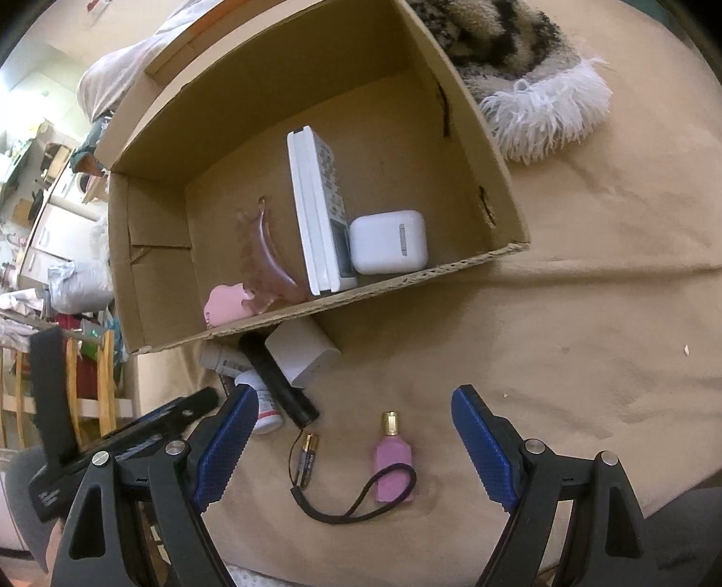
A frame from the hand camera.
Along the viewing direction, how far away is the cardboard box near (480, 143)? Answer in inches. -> 4.2 inches
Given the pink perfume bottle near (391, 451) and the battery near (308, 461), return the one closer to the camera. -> the pink perfume bottle
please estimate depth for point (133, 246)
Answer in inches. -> 7.9 inches
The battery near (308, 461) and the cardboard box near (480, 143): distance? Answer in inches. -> 8.7 inches
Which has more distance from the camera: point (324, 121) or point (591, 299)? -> point (324, 121)
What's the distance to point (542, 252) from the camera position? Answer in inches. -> 6.4 inches
